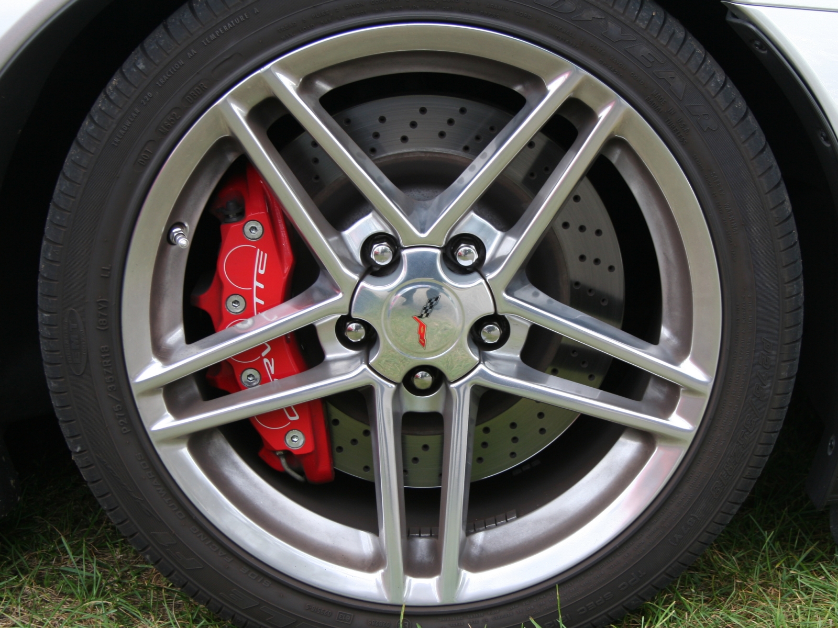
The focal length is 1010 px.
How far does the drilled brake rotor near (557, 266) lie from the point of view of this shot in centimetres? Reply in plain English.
Seen from the camera, the drilled brake rotor near (557, 266) lies at a depth of 90.9 centimeters.
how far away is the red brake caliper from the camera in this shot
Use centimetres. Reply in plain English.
The red brake caliper sits 86.9 centimeters from the camera.
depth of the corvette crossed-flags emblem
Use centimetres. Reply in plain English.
Relative to the camera, the corvette crossed-flags emblem sits at a depth of 82.3 centimeters.
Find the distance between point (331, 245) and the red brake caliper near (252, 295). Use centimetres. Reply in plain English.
The red brake caliper near (252, 295) lies at a distance from point (331, 245) of about 9.5 centimeters.
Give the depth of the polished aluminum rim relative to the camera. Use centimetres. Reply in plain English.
The estimated depth of the polished aluminum rim from the camera is 84.5 centimeters.
